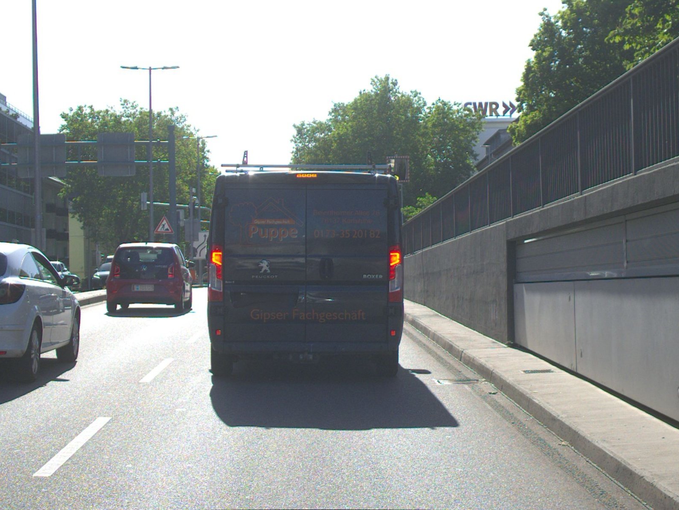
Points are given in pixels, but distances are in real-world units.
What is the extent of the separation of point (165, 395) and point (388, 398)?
2116 mm

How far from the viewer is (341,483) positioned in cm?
901

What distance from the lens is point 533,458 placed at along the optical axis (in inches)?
398

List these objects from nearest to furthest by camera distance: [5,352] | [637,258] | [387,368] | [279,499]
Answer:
[279,499] < [637,258] < [5,352] < [387,368]

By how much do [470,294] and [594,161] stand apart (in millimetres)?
8772

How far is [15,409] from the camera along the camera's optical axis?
12.7m

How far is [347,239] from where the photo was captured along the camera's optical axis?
14512mm

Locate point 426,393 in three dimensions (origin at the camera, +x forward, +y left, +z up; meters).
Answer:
(14.10, -0.84, -1.33)

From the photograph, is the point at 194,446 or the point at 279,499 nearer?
the point at 279,499

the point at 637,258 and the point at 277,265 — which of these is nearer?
the point at 637,258

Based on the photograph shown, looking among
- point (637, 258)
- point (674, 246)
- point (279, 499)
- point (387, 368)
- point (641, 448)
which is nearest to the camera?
point (279, 499)

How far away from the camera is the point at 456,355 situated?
18831 mm

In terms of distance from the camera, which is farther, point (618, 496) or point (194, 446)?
point (194, 446)

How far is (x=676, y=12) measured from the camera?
30196 mm

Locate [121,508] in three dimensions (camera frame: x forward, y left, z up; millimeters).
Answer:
(8122, 1222, -1408)

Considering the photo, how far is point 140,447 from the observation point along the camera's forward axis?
10497 mm

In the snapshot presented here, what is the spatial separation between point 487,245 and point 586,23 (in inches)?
1488

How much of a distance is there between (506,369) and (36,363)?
4.78 meters

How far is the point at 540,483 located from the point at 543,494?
1.09ft

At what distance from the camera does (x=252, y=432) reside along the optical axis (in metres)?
11.5

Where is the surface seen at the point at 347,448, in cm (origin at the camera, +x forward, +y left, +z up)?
(1056, -6, -139)

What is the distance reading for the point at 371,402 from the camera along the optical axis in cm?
1355

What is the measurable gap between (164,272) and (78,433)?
18.6 meters
